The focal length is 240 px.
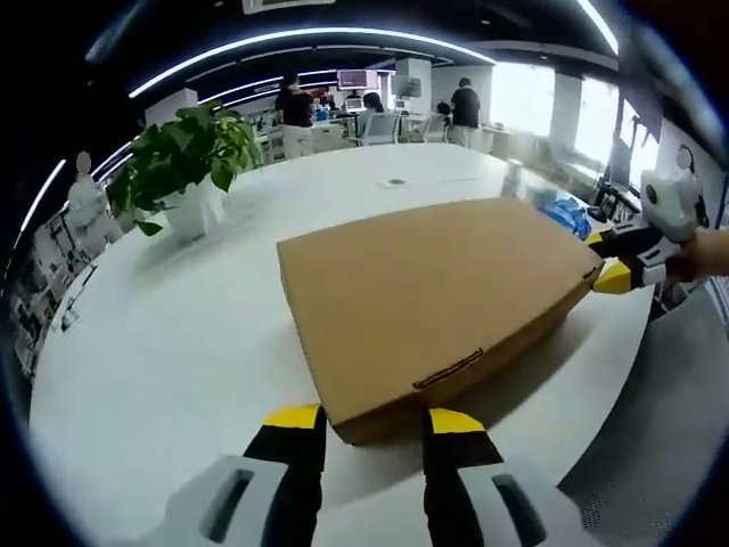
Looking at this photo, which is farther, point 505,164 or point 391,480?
point 505,164

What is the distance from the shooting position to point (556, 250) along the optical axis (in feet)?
0.562

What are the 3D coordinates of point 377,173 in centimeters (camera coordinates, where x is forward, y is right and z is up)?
(60.4, 0.4, 34.0)

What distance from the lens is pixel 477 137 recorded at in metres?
2.776

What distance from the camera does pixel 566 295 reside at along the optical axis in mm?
135

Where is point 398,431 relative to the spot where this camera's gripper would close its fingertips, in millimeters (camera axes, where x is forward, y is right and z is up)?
(39, 19, -53)

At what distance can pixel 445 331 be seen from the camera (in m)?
0.116

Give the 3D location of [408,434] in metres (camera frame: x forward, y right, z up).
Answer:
(0.161, 0.025, -0.105)

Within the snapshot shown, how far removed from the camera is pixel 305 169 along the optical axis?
0.699 metres

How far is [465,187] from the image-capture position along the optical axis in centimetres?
52.8

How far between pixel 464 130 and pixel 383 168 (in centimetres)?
294.6

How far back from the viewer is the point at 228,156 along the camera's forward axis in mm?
349

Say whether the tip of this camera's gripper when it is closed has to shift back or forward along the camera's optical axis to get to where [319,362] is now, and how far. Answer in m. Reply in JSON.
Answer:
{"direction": "back", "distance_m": 0.019}

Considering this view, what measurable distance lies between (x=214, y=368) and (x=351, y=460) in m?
0.166

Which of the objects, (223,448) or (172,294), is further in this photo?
(172,294)

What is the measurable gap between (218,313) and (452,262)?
0.899 feet

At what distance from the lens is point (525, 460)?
0.131 m

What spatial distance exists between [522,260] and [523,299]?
4.4 cm

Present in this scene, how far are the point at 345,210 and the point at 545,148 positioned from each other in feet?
15.446

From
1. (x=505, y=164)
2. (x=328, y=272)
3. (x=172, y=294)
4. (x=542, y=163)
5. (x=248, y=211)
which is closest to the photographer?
(x=328, y=272)

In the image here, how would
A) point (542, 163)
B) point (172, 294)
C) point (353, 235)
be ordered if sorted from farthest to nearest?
1. point (542, 163)
2. point (172, 294)
3. point (353, 235)

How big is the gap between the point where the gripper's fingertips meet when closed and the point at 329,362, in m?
0.034

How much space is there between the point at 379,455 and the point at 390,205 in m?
0.412

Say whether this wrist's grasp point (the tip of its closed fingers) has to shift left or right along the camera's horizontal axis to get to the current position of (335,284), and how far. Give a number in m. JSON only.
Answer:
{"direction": "left", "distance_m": 0.021}

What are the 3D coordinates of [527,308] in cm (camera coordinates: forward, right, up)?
(12.6, 9.3, -0.7)

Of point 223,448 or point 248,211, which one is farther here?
point 248,211

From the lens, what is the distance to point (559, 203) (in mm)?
375
